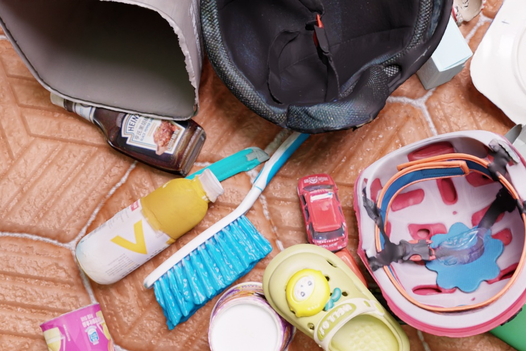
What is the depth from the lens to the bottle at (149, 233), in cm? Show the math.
Edge pixels: (83, 271), (217, 178)
True size across the view ≈ 20.1 cm
Size in the image = √((217 - 83)² + (271 - 178)²) = 163 px
Focal length ≈ 520 px
Depth = focal length × true size / size in the image = 520 × 20.1 / 163 = 64.1 cm
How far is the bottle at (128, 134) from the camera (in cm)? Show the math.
Edge pixels: (50, 100), (205, 138)
True size across the view ≈ 20.5 cm
Size in the image = √((205 - 50)² + (138 - 100)²) = 160 px
Depth = focal length × true size / size in the image = 520 × 20.5 / 160 = 66.6 cm
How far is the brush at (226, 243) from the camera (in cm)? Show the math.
Edge pixels: (153, 289), (308, 135)
True size across the view ≈ 27.7 cm
Size in the image = √((308 - 153)² + (289 - 135)²) = 218 px
Depth = focal length × true size / size in the image = 520 × 27.7 / 218 = 66.1 cm
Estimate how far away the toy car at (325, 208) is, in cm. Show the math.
Edge pixels: (315, 174), (333, 252)
True size across the view ≈ 9.9 cm
Size in the image = √((333 - 315)² + (252 - 174)²) = 80 px
Depth = focal length × true size / size in the image = 520 × 9.9 / 80 = 64.3 cm
